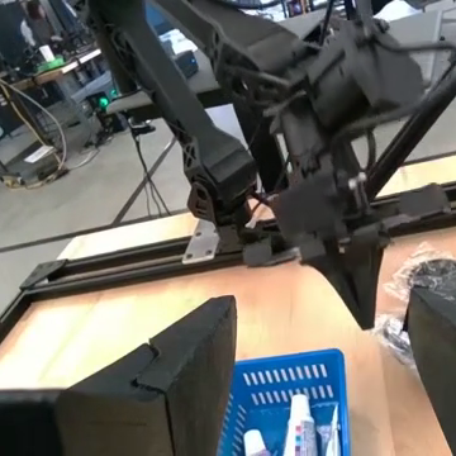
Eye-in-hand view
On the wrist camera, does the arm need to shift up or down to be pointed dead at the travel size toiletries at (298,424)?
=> Down
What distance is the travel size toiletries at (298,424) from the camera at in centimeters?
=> About 33.4 centimeters
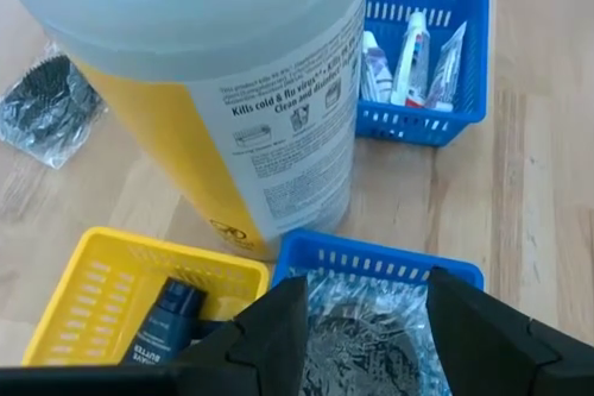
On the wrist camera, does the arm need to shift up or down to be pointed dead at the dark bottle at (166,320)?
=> Down
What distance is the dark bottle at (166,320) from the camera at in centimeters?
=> About 23.0 centimeters
